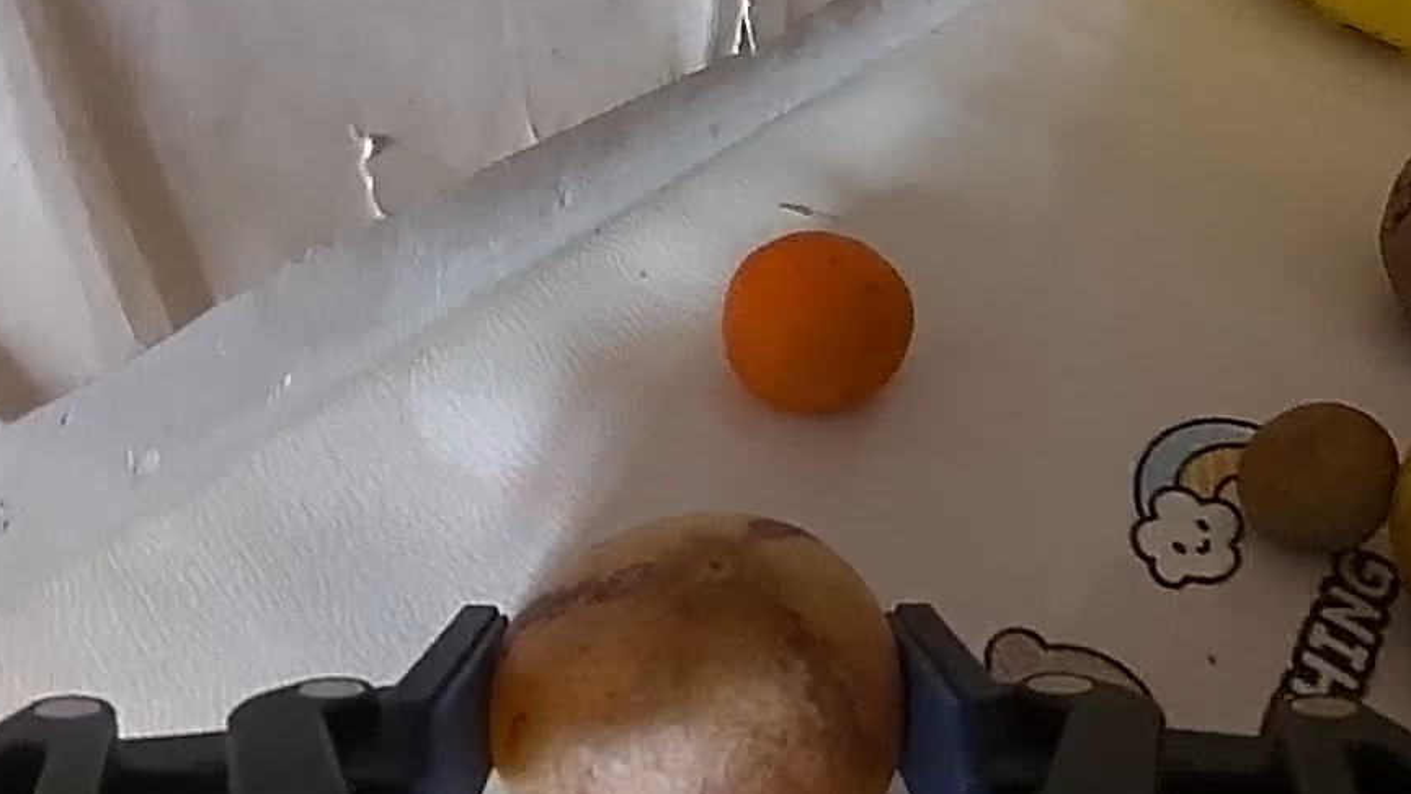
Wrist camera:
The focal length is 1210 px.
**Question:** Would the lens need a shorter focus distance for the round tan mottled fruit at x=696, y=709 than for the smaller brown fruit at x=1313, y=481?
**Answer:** yes

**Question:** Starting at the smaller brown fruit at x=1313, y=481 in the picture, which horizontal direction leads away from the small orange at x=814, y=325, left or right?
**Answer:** right

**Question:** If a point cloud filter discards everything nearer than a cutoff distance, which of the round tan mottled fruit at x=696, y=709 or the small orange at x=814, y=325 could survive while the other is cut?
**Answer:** the small orange

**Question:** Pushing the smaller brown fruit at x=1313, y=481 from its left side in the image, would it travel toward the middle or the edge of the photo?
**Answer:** the edge

